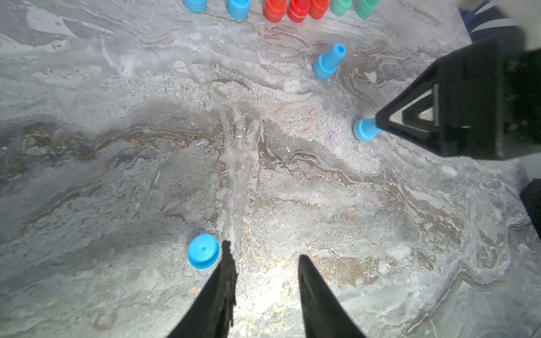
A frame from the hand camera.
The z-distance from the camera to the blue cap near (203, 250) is 162 millimeters.
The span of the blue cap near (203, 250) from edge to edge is 26 millimeters.
